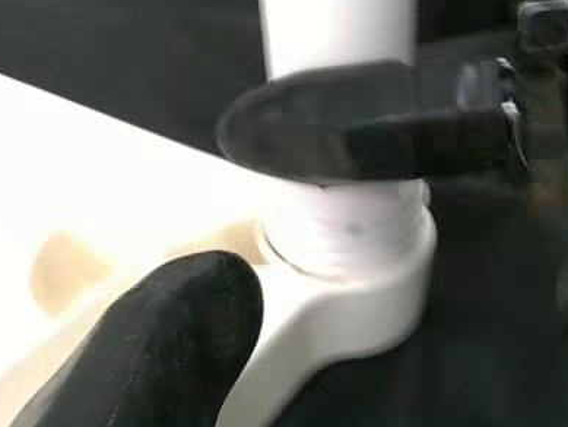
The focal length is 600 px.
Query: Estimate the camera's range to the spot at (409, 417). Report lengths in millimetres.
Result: 177mm
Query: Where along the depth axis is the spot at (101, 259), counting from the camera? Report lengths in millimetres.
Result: 198mm
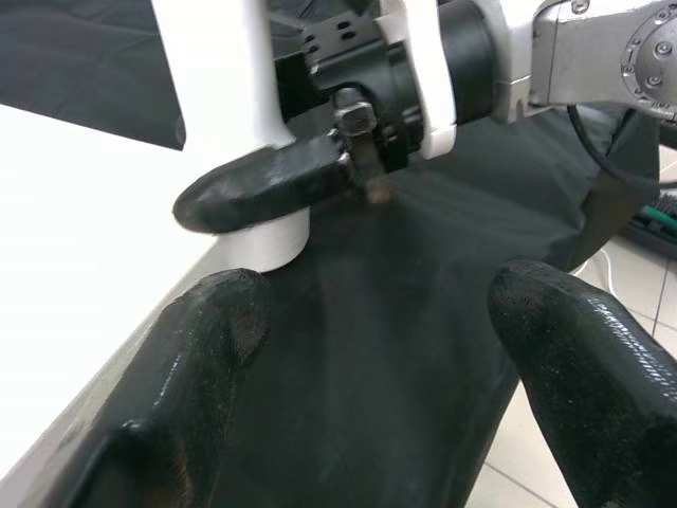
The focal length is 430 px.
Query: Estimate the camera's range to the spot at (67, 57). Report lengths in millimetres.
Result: 314mm
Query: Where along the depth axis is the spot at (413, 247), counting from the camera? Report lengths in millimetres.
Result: 239mm
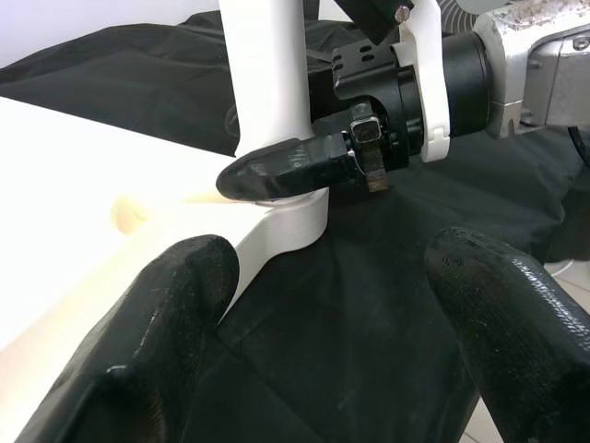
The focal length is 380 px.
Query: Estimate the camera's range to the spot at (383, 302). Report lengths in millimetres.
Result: 187mm
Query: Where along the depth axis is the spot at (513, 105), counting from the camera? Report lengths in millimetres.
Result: 157mm
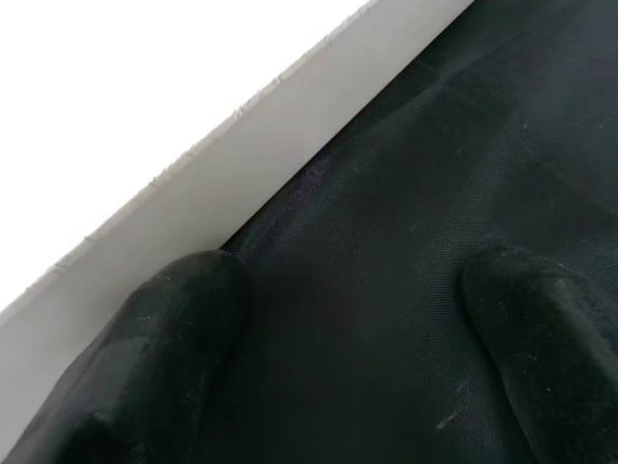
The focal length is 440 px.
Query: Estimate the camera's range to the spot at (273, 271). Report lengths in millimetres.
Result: 103mm
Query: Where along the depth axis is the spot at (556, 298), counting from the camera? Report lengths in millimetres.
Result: 68mm
